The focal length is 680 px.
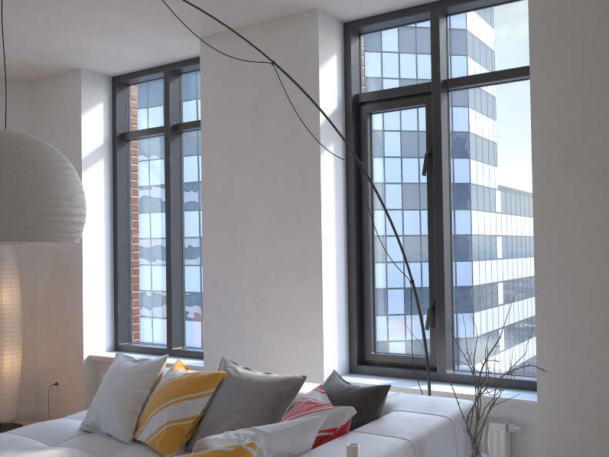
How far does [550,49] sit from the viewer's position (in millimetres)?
3662

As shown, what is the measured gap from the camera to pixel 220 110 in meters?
4.83

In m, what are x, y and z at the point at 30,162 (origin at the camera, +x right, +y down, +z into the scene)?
(-0.97, -0.23, 2.37)

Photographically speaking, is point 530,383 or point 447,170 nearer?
point 530,383

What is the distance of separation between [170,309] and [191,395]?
7.10 ft

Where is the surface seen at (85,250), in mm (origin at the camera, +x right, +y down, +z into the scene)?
(-1832, 185, 5587)

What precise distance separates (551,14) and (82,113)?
12.2 feet

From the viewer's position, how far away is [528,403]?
3.73m

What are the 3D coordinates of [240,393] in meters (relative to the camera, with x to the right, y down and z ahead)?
(-0.31, 0.81, 3.29)

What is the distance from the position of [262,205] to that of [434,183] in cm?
115

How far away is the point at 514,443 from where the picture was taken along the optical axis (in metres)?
3.84

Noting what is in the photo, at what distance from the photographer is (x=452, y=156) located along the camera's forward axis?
441cm

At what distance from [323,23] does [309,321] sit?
1.95 m

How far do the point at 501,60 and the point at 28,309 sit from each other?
435 centimetres

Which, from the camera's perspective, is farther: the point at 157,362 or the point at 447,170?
the point at 447,170

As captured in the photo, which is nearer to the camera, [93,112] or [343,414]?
[343,414]

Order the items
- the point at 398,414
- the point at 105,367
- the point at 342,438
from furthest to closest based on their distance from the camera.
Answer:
the point at 105,367 → the point at 398,414 → the point at 342,438

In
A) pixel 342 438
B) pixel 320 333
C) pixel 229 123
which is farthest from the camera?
pixel 229 123

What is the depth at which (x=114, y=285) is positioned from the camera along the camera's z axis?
230 inches

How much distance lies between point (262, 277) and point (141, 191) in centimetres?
182

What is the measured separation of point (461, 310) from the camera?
14.3 ft

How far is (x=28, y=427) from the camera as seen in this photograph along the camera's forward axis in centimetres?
383

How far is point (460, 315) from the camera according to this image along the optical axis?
4.35m
